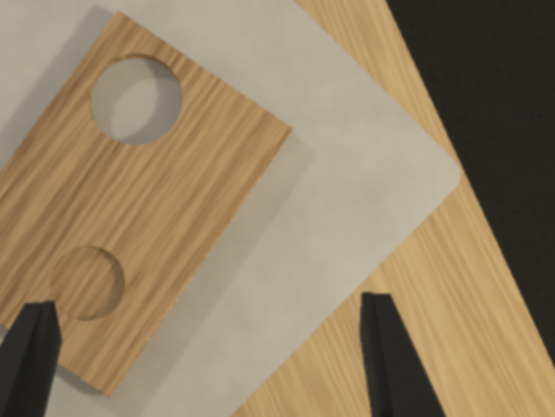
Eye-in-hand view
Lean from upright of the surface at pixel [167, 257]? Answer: 90°
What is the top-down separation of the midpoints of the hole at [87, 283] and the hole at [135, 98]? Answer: 0.106 meters
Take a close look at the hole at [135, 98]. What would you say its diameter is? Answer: 0.053 meters
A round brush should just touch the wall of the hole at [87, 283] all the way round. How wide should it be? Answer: 0.041 meters
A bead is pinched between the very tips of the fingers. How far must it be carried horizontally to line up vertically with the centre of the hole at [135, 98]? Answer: 0.122 meters
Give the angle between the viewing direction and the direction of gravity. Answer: 7°
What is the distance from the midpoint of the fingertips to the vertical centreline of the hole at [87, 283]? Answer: 0.068 meters
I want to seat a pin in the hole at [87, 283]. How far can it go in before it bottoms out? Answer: 0.005 meters
